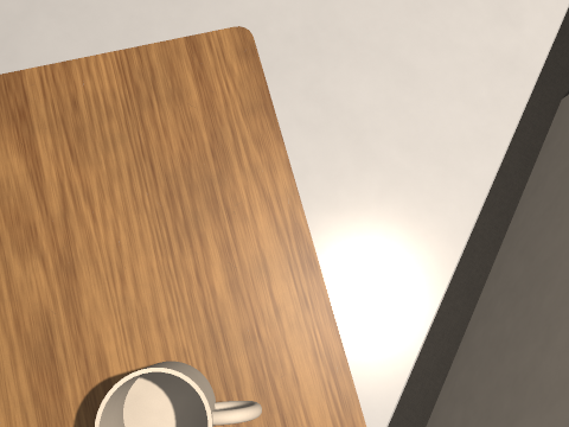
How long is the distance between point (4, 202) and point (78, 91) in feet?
0.398

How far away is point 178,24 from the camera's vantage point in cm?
54.2

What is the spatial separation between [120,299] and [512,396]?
0.814 m

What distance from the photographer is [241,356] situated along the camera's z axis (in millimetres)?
480

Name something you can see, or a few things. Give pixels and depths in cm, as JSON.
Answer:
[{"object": "mug", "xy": [170, 400], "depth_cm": 46.4}]

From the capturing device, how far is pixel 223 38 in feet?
1.780

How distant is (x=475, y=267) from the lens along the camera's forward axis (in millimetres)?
1402

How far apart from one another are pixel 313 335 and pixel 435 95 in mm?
265

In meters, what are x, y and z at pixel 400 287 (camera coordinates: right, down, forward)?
(0.106, 0.068, 0.507)

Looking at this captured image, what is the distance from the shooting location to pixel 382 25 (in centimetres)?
56.2

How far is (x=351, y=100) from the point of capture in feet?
1.777

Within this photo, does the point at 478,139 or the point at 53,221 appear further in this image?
the point at 478,139

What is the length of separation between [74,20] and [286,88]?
21.5 cm

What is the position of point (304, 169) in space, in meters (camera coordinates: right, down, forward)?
(0.019, -0.042, 0.522)

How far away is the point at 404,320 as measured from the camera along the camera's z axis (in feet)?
1.642

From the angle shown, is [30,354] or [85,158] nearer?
[30,354]

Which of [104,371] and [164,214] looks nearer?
[104,371]

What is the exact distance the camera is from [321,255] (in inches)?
19.93
